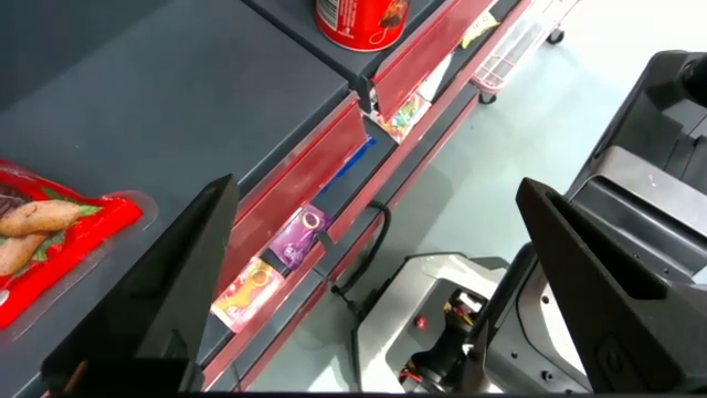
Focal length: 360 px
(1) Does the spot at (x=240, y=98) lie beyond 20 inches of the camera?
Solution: no
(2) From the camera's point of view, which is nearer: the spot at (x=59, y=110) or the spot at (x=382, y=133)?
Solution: the spot at (x=59, y=110)
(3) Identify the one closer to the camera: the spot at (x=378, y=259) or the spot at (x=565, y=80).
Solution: the spot at (x=378, y=259)
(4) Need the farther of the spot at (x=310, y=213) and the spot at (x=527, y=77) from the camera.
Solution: the spot at (x=527, y=77)
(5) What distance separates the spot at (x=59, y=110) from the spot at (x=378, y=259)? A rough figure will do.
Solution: 40 inches
